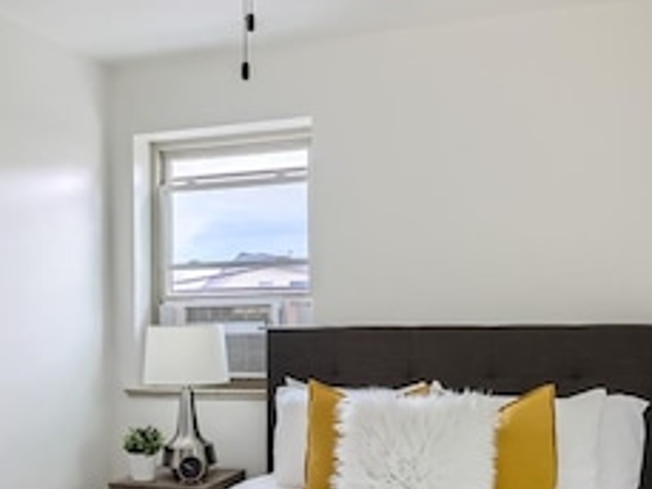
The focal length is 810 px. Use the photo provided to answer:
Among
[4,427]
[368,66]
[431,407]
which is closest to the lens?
[431,407]

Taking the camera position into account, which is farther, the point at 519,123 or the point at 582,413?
the point at 519,123

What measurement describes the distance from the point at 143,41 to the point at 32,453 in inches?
78.7

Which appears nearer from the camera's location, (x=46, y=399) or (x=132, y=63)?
(x=46, y=399)

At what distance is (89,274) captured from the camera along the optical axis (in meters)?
4.04

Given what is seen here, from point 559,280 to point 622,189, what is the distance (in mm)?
444

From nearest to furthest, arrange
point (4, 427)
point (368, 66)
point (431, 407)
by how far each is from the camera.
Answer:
point (431, 407) → point (4, 427) → point (368, 66)

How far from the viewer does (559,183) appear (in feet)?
12.0

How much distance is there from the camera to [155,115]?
13.9 feet

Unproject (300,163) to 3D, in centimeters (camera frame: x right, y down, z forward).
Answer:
(-15, -39, 418)

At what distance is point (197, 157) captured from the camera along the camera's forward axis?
439cm

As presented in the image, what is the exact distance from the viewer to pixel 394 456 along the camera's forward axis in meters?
2.60

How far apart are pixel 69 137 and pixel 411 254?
1738 mm

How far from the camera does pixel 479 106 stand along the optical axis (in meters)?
3.77

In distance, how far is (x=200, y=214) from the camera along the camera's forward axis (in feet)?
14.2

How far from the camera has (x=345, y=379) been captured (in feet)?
11.8

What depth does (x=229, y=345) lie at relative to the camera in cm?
417

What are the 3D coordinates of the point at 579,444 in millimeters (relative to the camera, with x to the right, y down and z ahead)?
(896, 731, 2954)

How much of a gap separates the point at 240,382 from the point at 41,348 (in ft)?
3.34

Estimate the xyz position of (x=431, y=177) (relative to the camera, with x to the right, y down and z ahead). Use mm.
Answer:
(453, -281, 3797)

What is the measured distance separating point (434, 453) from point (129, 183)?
93.2 inches

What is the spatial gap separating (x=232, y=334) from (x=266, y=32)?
4.82 ft

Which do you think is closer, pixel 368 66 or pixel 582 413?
pixel 582 413
